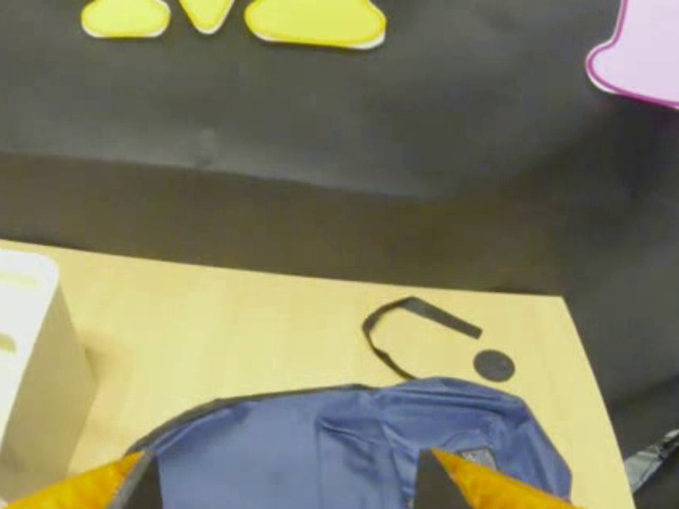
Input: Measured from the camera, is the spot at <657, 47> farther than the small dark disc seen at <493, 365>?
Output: No.
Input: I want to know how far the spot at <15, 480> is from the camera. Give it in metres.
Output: Approx. 0.316 meters.
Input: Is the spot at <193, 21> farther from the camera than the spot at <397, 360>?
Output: No.
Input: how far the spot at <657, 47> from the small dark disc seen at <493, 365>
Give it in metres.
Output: Approx. 0.456 meters.
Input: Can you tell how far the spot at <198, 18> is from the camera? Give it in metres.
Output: Approx. 0.480 meters.
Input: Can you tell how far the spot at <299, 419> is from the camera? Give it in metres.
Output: Approx. 0.471 meters.
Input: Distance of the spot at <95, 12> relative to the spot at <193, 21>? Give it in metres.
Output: Approx. 0.120 meters.
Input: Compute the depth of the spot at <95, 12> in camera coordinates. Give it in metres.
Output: Approx. 0.474 meters.
